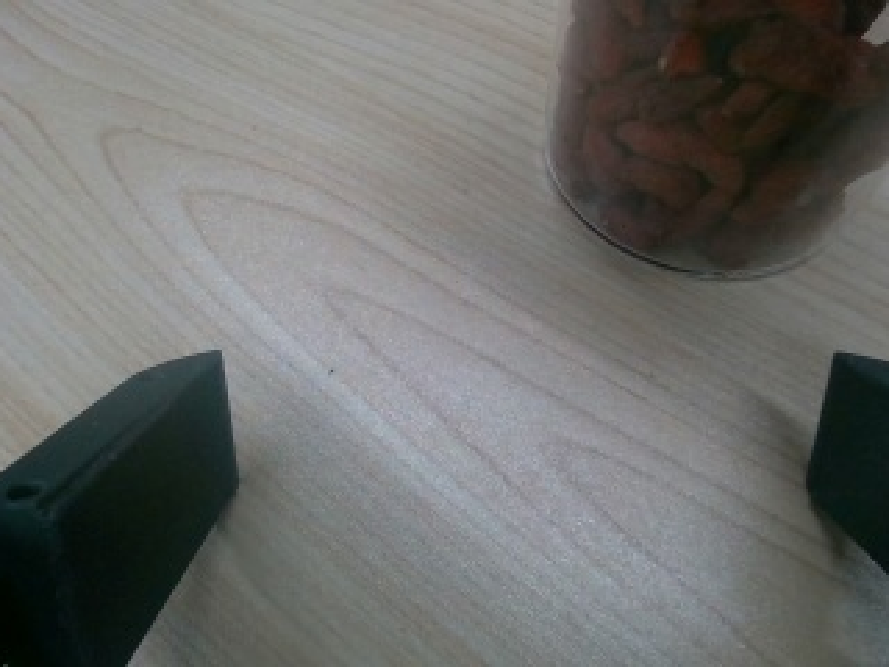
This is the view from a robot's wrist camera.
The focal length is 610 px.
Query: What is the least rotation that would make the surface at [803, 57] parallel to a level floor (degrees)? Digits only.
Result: 87
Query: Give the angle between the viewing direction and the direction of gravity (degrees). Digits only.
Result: 27
